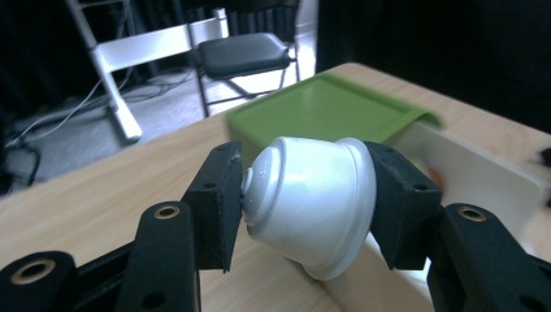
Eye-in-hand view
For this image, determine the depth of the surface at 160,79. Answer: 2.036 meters
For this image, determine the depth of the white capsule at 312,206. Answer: 0.083 meters
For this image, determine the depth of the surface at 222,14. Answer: 1.632 meters
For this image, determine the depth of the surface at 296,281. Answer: 0.266 meters
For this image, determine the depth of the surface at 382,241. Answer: 0.085 meters
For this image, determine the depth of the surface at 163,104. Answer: 1.761 meters
